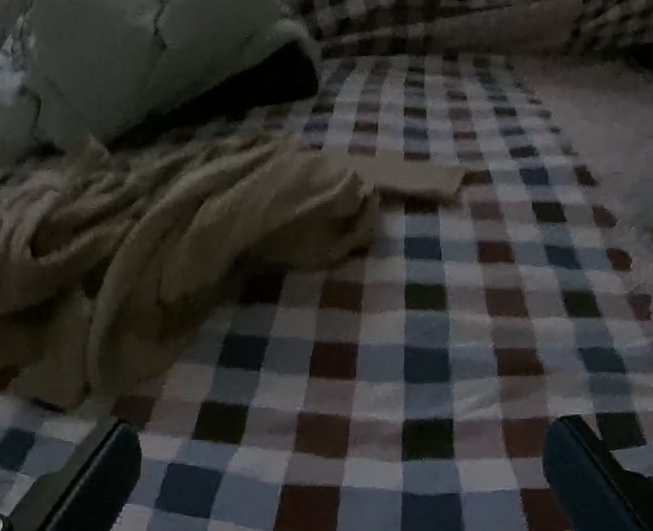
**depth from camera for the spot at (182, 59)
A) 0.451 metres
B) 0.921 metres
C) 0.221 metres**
A)

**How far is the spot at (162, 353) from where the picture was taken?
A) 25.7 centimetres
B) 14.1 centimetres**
A)

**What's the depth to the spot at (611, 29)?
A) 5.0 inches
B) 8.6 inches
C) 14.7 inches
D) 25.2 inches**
D)

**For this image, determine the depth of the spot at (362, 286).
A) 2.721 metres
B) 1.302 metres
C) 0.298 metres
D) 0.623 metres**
C)

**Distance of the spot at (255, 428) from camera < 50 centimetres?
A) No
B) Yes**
B)

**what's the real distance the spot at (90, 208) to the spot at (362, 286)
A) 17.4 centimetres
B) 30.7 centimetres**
A)

